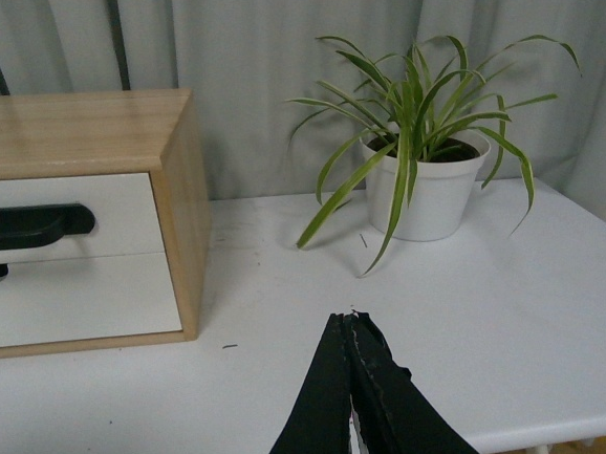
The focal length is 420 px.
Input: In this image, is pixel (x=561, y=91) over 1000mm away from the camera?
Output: No.
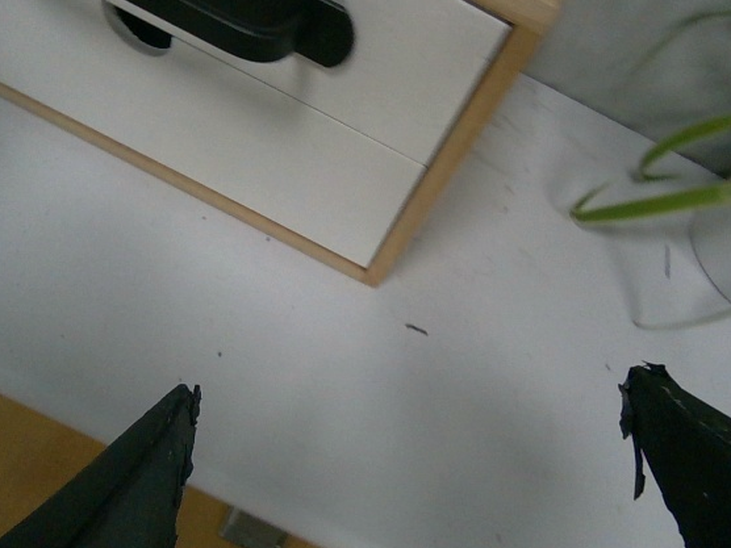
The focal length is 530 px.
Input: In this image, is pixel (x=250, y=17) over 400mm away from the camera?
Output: No.
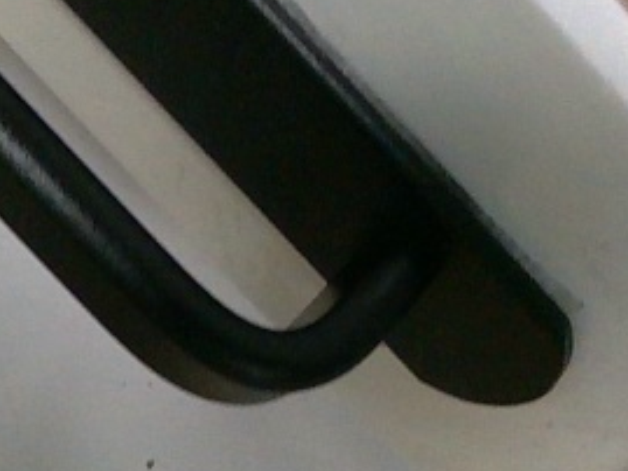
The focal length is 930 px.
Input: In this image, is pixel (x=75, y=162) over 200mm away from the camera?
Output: No.
